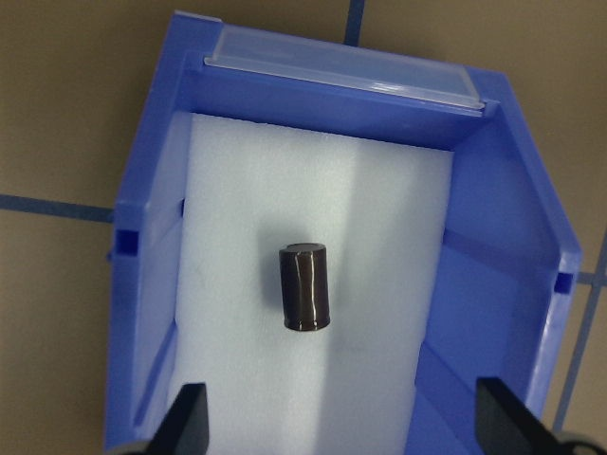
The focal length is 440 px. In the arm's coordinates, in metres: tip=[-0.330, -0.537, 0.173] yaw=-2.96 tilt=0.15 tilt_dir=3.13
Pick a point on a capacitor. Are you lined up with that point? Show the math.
Capacitor: pixel (303, 285)
Where the gripper would land: (298, 299)
Gap right in the image ~ 0.004 m
Gap up in the image ~ 0.008 m
Image right, in the arm's axes = (cos(yaw), sin(yaw)) = (cos(-2.96), sin(-2.96)) = (-0.984, -0.181)
Image up, in the arm's axes = (-sin(yaw), cos(yaw)) = (0.181, -0.984)
Move = gap right * image right + gap up * image up = 0.004 * (-0.984, -0.181) + 0.008 * (0.181, -0.984) = (-0.002, -0.009) m
Target = tip + move = (-0.330, -0.537) + (-0.002, -0.009) = (-0.332, -0.546) m
Distance to move = sqrt((-0.002)**2 + (-0.009)**2) = 0.009 m
Lined up (within 0.02 m)? 0.009 < 0.02, so yes
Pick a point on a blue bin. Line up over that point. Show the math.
Blue bin: pixel (492, 237)
Where the gripper would land: (298, 299)
Gap right in the image ~ 0.113 m
Gap up in the image ~ 0.038 m
Image right, in the arm's axes = (cos(yaw), sin(yaw)) = (cos(-2.96), sin(-2.96)) = (-0.984, -0.181)
Image up, in the arm's axes = (-sin(yaw), cos(yaw)) = (0.181, -0.984)
Move = gap right * image right + gap up * image up = 0.113 * (-0.984, -0.181) + 0.038 * (0.181, -0.984) = (-0.104, -0.058) m
Target = tip + move = (-0.330, -0.537) + (-0.104, -0.058) = (-0.434, -0.595) m
Distance to move = sqrt((-0.104)**2 + (-0.058)**2) = 0.119 m
Lined up already (within 0.02 m)? 0.119 >= 0.02, so no
